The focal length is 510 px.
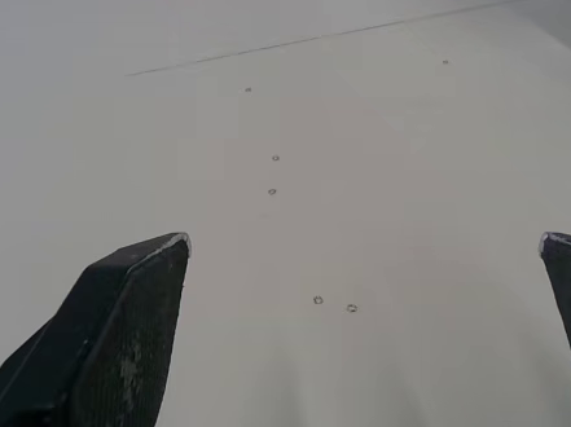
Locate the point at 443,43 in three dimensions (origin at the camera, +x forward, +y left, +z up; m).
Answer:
(0.294, -0.094, 0.101)

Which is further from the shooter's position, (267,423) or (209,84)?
(209,84)

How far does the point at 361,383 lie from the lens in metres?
0.147

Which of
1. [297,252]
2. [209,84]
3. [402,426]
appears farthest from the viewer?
[209,84]

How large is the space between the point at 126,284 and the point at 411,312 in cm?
11.0

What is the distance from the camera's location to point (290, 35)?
33.4cm

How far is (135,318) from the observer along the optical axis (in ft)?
0.248

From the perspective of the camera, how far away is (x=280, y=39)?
332 millimetres

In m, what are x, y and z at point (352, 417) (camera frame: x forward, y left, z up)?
(0.140, -0.019, -0.056)

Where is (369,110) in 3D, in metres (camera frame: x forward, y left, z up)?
(0.253, -0.042, 0.052)

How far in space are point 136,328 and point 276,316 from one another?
0.097 meters

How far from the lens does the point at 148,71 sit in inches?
12.78

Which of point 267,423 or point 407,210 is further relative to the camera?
point 407,210

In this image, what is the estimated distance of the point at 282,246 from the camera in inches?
7.59

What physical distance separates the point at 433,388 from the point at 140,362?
9.4cm

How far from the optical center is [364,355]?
0.504 ft

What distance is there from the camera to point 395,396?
0.468 feet

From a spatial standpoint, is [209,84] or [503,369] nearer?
[503,369]

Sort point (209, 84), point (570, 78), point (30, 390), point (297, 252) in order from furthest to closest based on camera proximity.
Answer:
point (209, 84) > point (570, 78) > point (297, 252) > point (30, 390)

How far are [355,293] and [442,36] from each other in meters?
0.199

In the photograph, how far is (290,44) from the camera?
1.063ft

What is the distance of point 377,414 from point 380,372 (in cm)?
1.3

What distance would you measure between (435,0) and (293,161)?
7.71 inches
